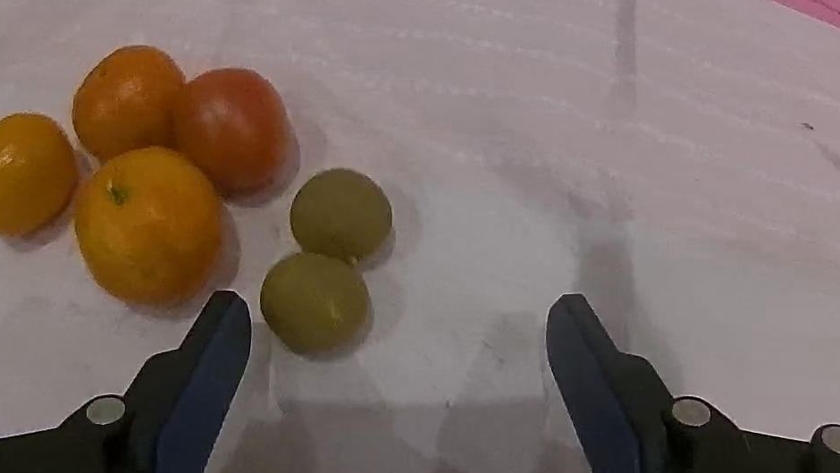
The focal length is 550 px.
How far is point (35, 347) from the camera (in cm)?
13.1
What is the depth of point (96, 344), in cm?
13.3
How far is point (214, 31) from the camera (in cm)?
19.2
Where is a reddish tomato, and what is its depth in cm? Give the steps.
Position in the image: (232, 130)
Endpoints: (188, 82), (279, 169)
Size in pixels = sqrt((279 - 188)**2 + (169 - 82)**2) = 126 px
Real size ~ 3.5 cm
Distance from the camera = focal length * real size / size in pixels = 550 * 3.5 / 126 = 15.3 cm
